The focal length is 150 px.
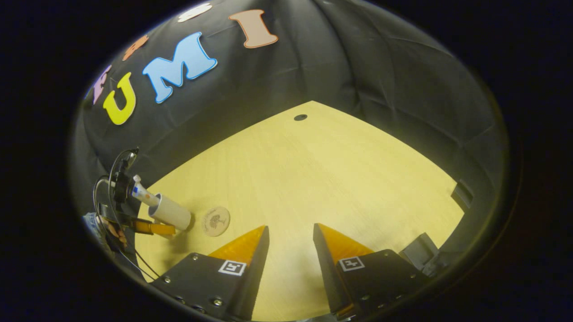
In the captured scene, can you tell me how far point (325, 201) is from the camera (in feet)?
0.860

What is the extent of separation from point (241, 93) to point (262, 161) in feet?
1.301

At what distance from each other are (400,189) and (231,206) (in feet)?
1.275

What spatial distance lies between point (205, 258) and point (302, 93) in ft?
2.446

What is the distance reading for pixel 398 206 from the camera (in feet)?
0.625

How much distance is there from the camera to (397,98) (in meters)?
0.385

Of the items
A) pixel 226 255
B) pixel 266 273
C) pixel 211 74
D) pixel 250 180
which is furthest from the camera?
pixel 211 74

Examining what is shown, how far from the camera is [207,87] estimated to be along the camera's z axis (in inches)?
19.30

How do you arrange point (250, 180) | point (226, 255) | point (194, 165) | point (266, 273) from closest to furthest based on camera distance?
1. point (226, 255)
2. point (266, 273)
3. point (250, 180)
4. point (194, 165)

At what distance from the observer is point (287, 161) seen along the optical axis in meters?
0.388

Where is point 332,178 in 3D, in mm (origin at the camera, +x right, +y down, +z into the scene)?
(99, 43, 297)

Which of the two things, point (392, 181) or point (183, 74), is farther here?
point (183, 74)

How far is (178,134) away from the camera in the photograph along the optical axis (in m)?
0.571

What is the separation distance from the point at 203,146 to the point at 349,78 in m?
0.846

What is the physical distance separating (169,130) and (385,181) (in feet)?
2.885

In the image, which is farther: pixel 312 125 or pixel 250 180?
pixel 312 125

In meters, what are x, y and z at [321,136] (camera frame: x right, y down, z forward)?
(0.107, -0.084, 0.423)

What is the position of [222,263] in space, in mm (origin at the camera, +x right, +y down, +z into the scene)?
(-42, 76, 64)

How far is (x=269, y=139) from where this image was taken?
51.2 cm

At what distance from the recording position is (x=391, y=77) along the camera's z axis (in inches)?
13.78

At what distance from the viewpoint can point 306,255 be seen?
7.54 inches

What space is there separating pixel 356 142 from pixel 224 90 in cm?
57.9

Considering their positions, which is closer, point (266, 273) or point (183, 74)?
point (266, 273)
